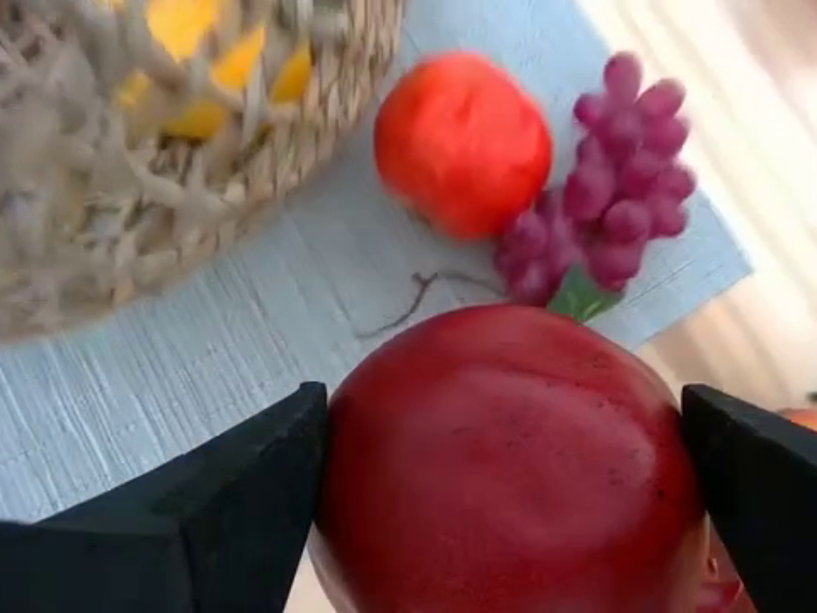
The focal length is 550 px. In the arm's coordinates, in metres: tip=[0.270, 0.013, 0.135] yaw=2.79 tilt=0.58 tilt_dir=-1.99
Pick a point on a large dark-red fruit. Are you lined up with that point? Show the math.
Large dark-red fruit: pixel (506, 460)
Going straight down, the gripper lands at: (513, 404)
Gap right in the image ≈ -0.005 m
Gap up in the image ≈ -0.010 m
Image right, in the arm's axes = (cos(yaw), sin(yaw)) = (cos(2.79), sin(2.79)) = (-0.939, 0.344)
Image up, in the arm's axes = (-sin(yaw), cos(yaw)) = (-0.344, -0.939)
Move = gap right × image right + gap up × image up = -0.005 × (-0.939, 0.344) + (-0.010) × (-0.344, -0.939) = (0.008, 0.008) m
New position = tip + move = (0.270, 0.013) + (0.008, 0.008) = (0.278, 0.021) m
Distance to move = √(0.008² + 0.008²) = 0.011 m
Lined up (within 0.02 m)? 0.011 < 0.02, so yes
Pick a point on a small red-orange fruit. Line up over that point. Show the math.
Small red-orange fruit: pixel (463, 140)
Going straight down, the gripper lands at: (513, 404)
Gap right in the image ≈ -0.007 m
Gap up in the image ≈ 0.100 m
Image right, in the arm's axes = (cos(yaw), sin(yaw)) = (cos(2.79), sin(2.79)) = (-0.939, 0.344)
Image up, in the arm's axes = (-sin(yaw), cos(yaw)) = (-0.344, -0.939)
Move = gap right × image right + gap up × image up = -0.007 × (-0.939, 0.344) + 0.100 × (-0.344, -0.939) = (-0.028, -0.096) m
New position = tip + move = (0.270, 0.013) + (-0.028, -0.096) = (0.242, -0.083) m
Distance to move = √((-0.028)² + (-0.096)²) = 0.100 m
Lined up before moving (within 0.02 m)? 0.100 ≥ 0.02, so no
